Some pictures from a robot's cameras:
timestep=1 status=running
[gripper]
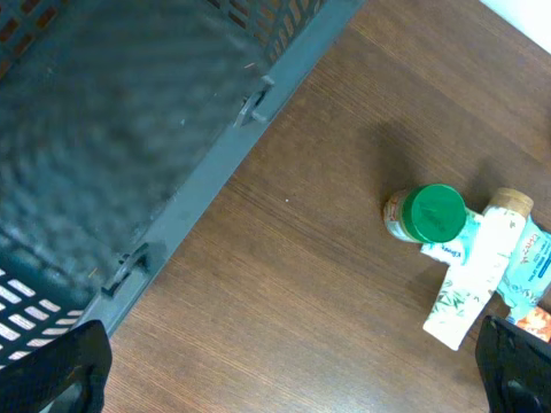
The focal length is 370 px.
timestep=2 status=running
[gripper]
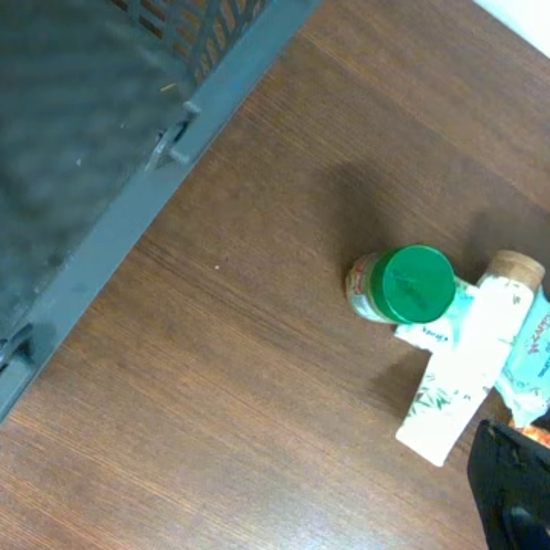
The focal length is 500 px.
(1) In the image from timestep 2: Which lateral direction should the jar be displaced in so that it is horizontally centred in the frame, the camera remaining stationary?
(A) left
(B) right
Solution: A
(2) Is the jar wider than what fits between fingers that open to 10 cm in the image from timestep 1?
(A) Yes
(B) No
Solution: B
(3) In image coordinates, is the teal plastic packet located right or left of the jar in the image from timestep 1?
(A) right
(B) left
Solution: A
